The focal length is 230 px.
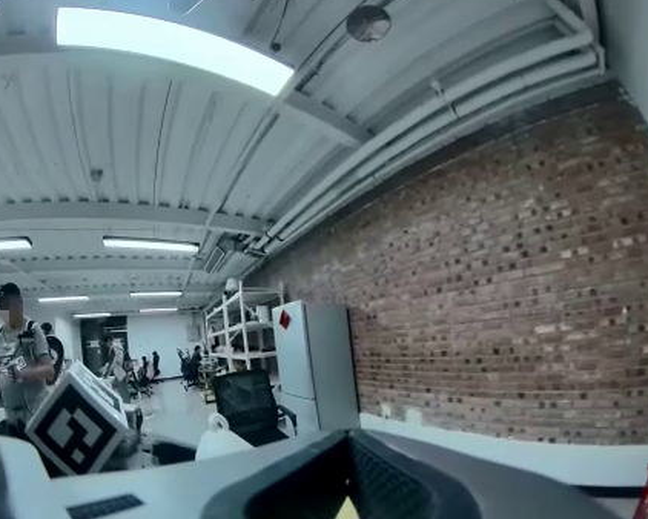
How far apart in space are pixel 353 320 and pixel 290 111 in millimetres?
1766

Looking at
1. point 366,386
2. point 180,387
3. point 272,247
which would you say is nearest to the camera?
point 366,386

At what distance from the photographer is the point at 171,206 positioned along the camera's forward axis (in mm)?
2594

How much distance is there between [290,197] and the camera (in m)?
2.853

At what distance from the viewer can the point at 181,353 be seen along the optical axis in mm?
4451

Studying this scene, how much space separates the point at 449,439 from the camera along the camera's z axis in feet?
3.983

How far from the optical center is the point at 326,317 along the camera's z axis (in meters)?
1.979

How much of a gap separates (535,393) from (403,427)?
1096mm

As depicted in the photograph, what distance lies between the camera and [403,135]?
1.577 m

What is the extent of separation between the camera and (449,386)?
4.342 ft

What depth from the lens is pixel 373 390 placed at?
1.828 metres

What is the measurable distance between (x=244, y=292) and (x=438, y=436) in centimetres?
260.6

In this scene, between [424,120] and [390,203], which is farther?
[390,203]

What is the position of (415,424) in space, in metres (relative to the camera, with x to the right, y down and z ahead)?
(0.719, 1.295, 1.452)

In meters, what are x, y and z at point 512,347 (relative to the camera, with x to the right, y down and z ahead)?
(1.139, 0.485, 1.069)

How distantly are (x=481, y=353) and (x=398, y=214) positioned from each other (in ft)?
4.104

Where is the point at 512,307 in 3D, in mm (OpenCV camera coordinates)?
(1131, 242, 1121)

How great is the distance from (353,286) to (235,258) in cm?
248.3

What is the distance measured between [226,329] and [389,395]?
2582mm

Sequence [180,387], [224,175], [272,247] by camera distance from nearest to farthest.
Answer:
[224,175], [272,247], [180,387]

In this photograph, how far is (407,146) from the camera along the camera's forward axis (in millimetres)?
1597

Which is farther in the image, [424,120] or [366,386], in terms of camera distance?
[366,386]
